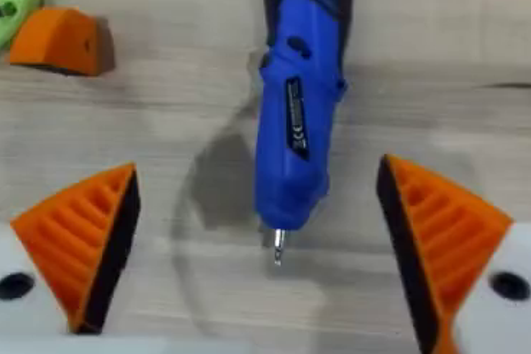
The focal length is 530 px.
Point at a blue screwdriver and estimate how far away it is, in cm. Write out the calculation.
Location: (308, 3)
Endpoints: (264, 82), (346, 86)
Size in pixels = √((346 - 264)² + (86 - 82)²) = 82 px
True size ≈ 5.3 cm
Depth = focal length × true size / size in pixels = 530 × 5.3 / 82 = 34.3 cm
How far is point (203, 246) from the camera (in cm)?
37.4
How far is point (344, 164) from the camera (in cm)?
36.5
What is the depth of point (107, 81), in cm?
37.1
